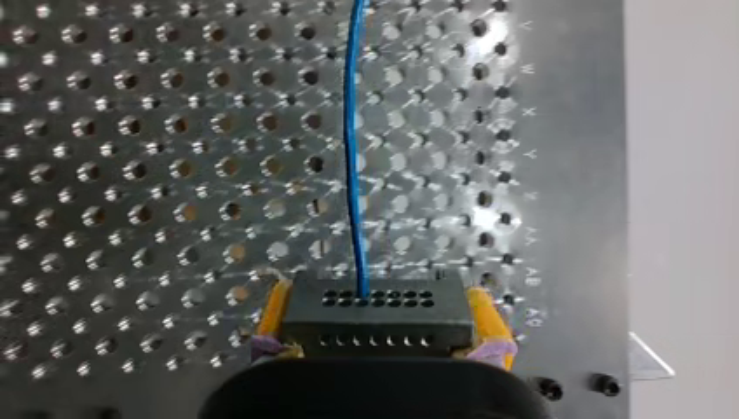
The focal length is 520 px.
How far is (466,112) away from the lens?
0.25 m

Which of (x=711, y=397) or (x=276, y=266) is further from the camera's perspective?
(x=711, y=397)

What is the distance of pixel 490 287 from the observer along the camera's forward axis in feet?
0.84

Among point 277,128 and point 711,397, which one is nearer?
point 277,128

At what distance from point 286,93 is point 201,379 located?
0.456 feet

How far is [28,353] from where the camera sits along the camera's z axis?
239 millimetres

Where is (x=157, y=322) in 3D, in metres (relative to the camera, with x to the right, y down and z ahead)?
(-0.099, 0.045, 0.243)

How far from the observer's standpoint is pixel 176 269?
0.794 feet

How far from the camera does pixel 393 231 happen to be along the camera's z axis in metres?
0.25

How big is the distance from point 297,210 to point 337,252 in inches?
1.07

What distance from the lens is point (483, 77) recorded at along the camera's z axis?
24.8cm

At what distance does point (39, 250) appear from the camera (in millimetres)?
236

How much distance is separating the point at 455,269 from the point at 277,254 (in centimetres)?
8.6

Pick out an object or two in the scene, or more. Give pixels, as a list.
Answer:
- blue cable (351,157)

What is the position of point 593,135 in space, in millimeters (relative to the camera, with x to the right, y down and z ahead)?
(107, -43, 255)

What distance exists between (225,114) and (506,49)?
134mm

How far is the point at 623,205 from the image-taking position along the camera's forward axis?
0.26 m

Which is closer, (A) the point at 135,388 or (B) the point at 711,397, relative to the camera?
(A) the point at 135,388
